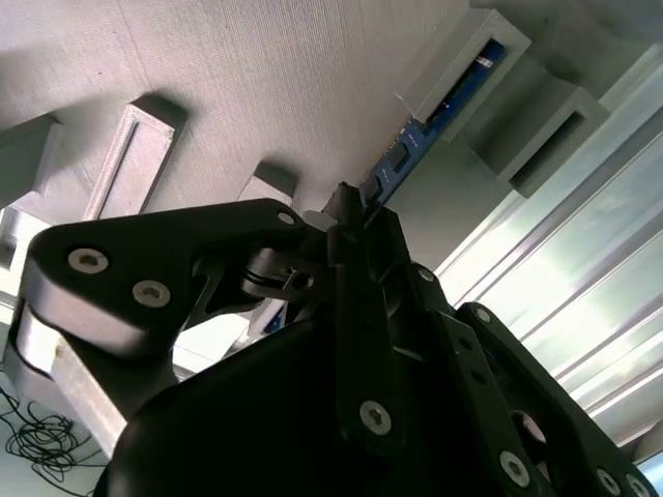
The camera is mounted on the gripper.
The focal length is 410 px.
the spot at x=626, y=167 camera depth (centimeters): 16
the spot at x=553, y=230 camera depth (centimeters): 18
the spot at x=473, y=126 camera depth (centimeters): 15
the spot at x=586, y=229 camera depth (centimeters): 18
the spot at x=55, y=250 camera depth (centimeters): 7
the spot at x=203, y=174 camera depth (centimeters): 16
